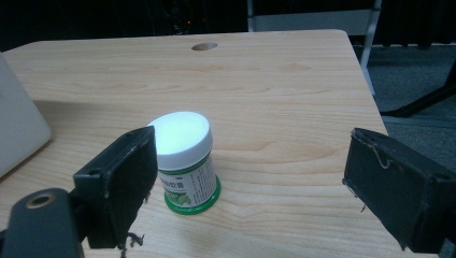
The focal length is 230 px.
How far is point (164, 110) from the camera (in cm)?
26.2
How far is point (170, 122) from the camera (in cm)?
14.3
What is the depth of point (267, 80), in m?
0.295
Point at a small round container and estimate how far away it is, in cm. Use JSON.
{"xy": [190, 181], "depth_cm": 13.4}
